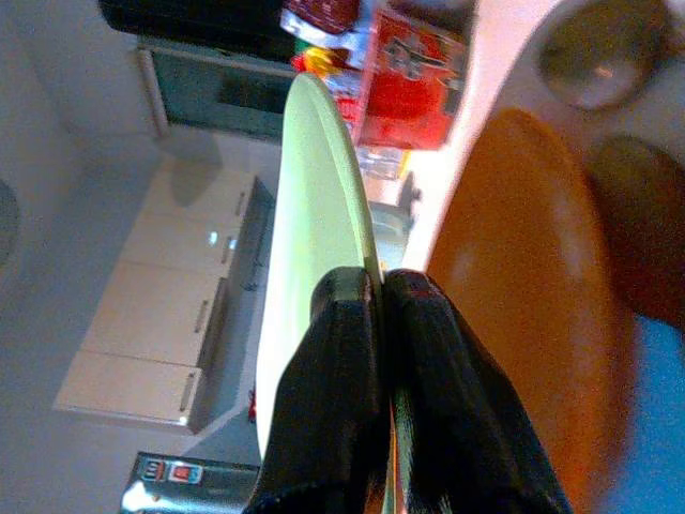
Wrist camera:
Between pixel (287, 212) and pixel (655, 394), the one closer to the camera is pixel (655, 394).
Of pixel (268, 363) and pixel (348, 365), the shallower in depth is pixel (348, 365).
Weighing pixel (445, 17) against pixel (642, 229) for camera distance, the nearer is pixel (642, 229).
Looking through the camera, pixel (482, 177) is about 9.1 inches away.
The direct distance between pixel (655, 394) and pixel (482, 177) works out to 5.5 inches.
The Euclidean distance from pixel (445, 17) to pixel (287, 212) measures 9.3 inches.
The estimated distance from pixel (268, 363) to pixel (348, 365) is 8.1 inches.
